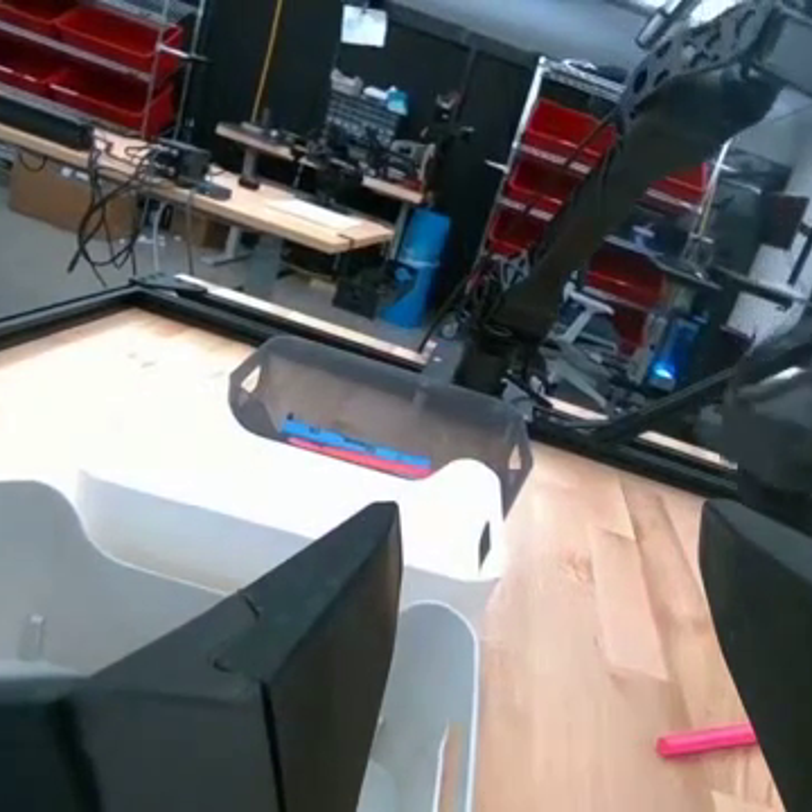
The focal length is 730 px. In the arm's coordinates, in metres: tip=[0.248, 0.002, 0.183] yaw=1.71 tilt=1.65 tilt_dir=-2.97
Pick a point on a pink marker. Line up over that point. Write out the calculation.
Pink marker: at (702, 740)
Spot straight below the gripper: below the picture
Error right in the picture ~ 0.170 m
Error up in the picture ~ 0.229 m
Picture right, in the arm's axes = (cos(yaw), sin(yaw)) = (cos(1.71), sin(1.71)) = (-0.139, 0.990)
Picture up, in the arm's axes = (-sin(yaw), cos(yaw)) = (-0.990, -0.139)
Move = error right * picture right + error up * picture up = 0.170 * (-0.139, 0.990) + 0.229 * (-0.990, -0.139) = (-0.250, 0.136) m
New position = tip + move = (0.248, 0.002) + (-0.250, 0.136) = (-0.002, 0.138) m
Length of the move = sqrt((-0.250)**2 + 0.136**2) = 0.285 m
Already lined up (within 0.02 m)? 0.285 >= 0.02, so no
